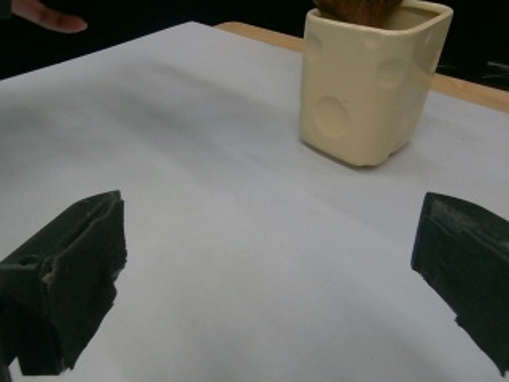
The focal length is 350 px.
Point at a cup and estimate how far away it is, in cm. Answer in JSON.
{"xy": [366, 85], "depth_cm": 23.2}
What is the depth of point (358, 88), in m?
0.238
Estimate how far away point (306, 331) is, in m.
0.184
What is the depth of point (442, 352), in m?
0.172
